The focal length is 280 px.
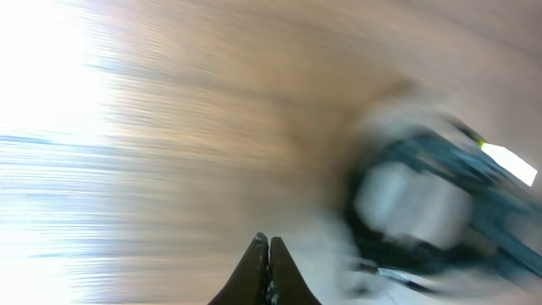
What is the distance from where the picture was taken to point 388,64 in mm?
245

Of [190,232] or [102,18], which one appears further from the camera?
[190,232]

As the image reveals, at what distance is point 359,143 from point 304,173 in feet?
0.19

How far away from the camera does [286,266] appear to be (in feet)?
0.23

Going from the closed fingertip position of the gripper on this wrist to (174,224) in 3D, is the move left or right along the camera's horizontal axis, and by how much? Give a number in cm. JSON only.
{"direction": "left", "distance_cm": 7.4}

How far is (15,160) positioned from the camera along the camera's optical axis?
17.5 centimetres

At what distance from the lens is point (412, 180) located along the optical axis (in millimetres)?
265

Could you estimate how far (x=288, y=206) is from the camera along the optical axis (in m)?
0.24

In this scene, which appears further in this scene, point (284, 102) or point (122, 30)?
point (284, 102)

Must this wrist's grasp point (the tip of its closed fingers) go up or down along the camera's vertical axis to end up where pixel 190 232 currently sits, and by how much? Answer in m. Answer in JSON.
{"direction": "down", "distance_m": 0.029}

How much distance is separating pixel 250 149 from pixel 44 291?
0.18 m

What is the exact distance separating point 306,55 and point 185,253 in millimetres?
186

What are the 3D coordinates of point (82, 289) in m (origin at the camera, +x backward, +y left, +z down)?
(-0.199, 0.138, 0.100)

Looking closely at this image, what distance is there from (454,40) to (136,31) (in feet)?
0.92

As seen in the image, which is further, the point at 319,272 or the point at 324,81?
the point at 319,272

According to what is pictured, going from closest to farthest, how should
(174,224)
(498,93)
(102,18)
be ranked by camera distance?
(102,18)
(174,224)
(498,93)

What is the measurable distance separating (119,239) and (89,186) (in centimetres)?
4.4

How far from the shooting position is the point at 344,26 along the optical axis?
0.23 meters

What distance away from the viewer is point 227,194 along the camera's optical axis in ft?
0.72

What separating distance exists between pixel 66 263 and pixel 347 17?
285 millimetres

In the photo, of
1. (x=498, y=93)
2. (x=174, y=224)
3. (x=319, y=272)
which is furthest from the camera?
(x=498, y=93)

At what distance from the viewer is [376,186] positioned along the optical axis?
0.26 m

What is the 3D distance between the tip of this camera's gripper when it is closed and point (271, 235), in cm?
14.7

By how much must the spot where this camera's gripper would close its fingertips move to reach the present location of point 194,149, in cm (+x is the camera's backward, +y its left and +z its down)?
(-11.2, 5.7, -3.7)

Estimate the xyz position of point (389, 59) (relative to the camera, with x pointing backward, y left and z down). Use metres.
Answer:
(-0.244, -0.105, -0.084)

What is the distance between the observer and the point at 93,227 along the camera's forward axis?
7.66 inches

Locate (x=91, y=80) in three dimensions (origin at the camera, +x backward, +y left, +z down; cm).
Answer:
(-18.0, 11.9, -4.8)
